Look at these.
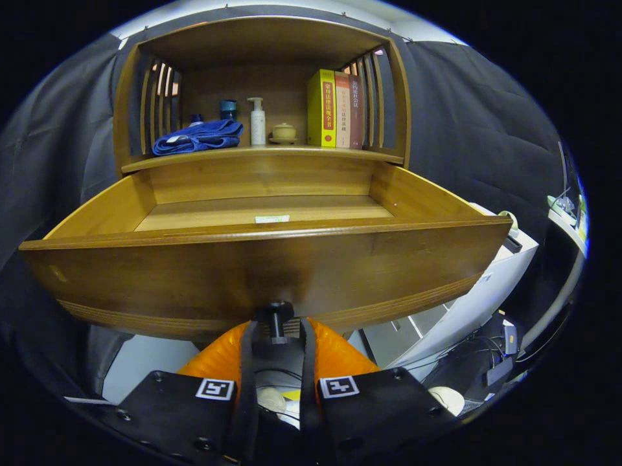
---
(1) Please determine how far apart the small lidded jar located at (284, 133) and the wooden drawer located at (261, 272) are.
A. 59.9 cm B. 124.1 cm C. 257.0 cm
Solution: A
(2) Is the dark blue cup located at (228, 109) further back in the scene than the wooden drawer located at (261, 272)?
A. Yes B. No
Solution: A
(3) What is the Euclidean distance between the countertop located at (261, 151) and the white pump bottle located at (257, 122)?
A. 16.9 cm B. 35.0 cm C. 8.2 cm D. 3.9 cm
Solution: B
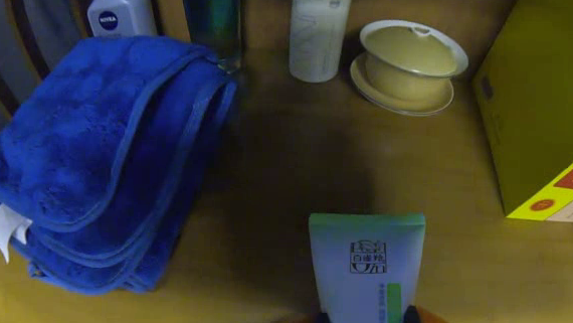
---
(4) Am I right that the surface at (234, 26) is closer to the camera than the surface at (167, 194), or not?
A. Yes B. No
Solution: B
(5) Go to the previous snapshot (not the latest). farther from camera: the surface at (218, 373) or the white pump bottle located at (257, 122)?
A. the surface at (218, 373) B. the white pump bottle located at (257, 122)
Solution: B
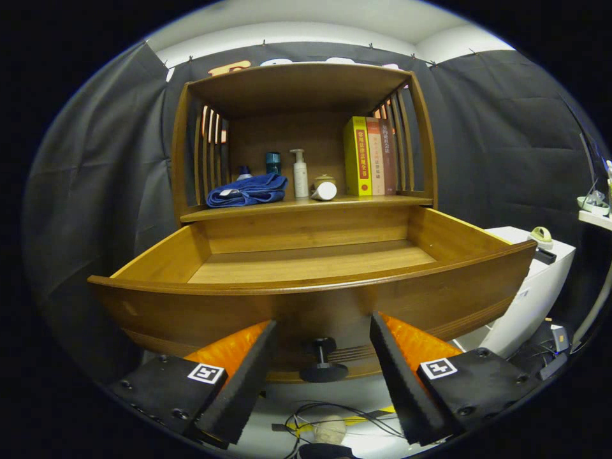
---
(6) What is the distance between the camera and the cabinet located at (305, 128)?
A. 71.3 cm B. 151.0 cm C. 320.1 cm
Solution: A
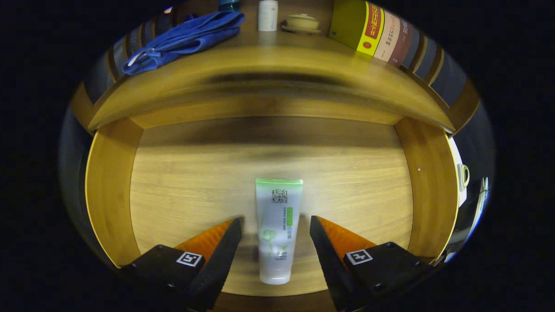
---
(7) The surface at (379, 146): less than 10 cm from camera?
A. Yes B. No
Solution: B
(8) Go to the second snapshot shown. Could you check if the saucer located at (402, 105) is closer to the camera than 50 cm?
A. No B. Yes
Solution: B
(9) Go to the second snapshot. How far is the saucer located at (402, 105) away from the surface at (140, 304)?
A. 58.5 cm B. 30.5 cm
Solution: B
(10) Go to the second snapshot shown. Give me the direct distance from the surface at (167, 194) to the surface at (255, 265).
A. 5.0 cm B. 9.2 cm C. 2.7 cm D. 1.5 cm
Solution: B
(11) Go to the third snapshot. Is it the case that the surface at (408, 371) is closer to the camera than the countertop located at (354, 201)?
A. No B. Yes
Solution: B
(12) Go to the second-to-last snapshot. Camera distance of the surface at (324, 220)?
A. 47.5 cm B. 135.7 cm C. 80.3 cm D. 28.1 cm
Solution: A
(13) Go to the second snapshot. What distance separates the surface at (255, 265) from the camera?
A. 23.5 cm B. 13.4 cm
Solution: A
